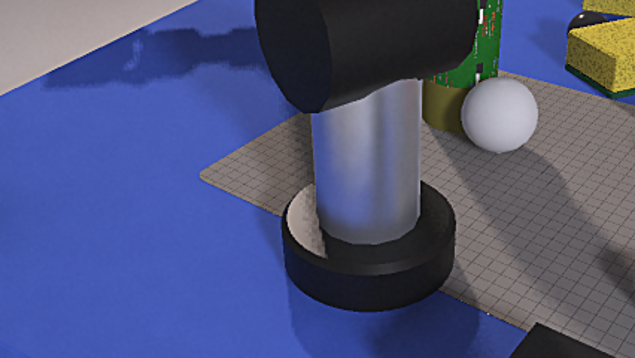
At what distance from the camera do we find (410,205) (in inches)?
17.38

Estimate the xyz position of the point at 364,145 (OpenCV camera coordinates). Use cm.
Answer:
(2.5, -1.8, 40.7)

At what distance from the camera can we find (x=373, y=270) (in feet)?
1.399

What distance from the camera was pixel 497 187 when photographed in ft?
1.790

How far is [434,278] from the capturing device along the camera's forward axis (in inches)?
17.54

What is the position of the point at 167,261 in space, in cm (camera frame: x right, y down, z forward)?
(-9.5, 5.3, 49.6)

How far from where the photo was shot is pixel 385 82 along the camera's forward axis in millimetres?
384

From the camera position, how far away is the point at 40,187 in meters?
0.578

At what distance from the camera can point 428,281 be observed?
17.42 inches

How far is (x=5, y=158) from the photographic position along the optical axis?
61.6cm

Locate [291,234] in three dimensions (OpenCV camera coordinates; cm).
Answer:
(-1.5, 3.3, 45.4)

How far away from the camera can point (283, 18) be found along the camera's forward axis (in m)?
0.382
